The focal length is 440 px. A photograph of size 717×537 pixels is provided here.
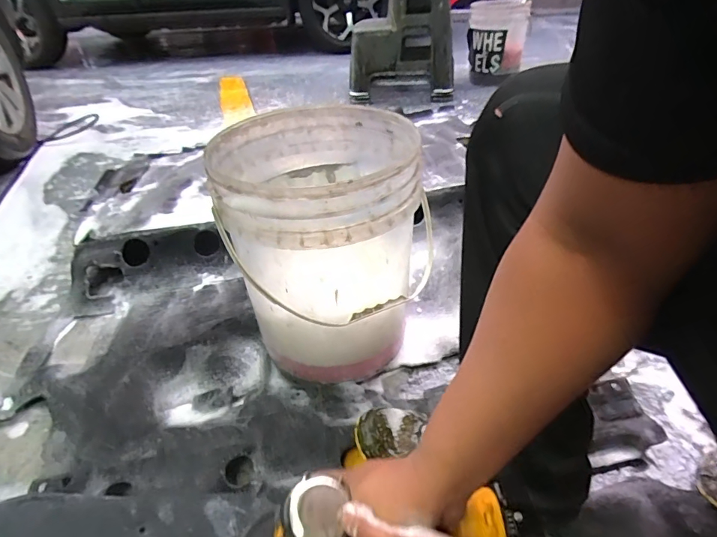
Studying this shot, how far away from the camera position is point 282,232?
530mm

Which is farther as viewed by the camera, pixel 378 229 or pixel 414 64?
pixel 414 64

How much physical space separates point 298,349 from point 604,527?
0.46 metres

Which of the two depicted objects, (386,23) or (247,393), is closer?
(247,393)

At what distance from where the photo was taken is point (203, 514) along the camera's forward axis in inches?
20.59

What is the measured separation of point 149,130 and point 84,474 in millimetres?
1716

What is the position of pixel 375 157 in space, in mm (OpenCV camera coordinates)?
(28, -187, 734)

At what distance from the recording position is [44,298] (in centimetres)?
100.2

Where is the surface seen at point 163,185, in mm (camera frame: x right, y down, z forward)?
(-603, -257, 1355)

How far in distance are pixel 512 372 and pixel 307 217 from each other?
288 mm

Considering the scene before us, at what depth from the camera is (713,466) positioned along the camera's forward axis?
582 millimetres

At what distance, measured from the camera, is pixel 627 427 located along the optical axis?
0.63 meters

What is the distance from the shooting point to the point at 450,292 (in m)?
0.92

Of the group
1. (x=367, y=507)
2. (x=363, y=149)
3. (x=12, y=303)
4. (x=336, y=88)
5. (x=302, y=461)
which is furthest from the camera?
(x=336, y=88)

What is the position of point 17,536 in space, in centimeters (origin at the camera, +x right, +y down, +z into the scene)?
(-36.7, 28.9, 47.1)

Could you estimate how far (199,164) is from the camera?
4.826ft

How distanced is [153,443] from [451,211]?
0.81 m

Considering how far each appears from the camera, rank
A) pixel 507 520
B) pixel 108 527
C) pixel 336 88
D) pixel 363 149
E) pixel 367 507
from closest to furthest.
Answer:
pixel 367 507, pixel 507 520, pixel 108 527, pixel 363 149, pixel 336 88

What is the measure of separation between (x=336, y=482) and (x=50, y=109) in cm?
266.6

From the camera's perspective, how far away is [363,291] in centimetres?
60.5

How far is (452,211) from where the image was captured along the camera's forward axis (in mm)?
1101

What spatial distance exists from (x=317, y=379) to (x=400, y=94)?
6.201 ft

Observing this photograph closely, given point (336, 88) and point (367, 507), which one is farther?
point (336, 88)
